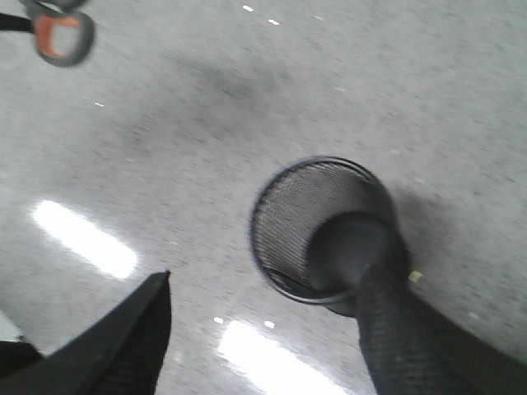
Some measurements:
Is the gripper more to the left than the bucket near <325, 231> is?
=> Yes.
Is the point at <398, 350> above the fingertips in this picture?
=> No.
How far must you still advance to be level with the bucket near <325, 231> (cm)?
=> About 19 centimeters.
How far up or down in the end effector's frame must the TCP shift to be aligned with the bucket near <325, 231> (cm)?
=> 8 centimeters down.
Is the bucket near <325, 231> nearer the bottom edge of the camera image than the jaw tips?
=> No.
